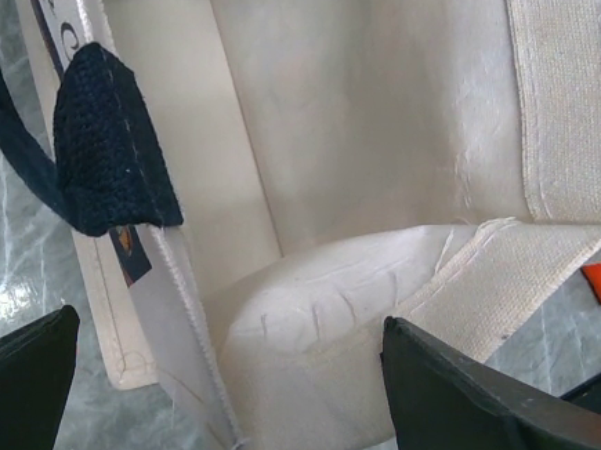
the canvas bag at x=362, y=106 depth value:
10.7 in.
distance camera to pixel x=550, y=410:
3.3 in.
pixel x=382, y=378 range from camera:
6.1 in.
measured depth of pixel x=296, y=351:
6.5 in.
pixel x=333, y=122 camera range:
11.7 in.
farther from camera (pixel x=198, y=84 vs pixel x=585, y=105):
Pixel x=198, y=84.
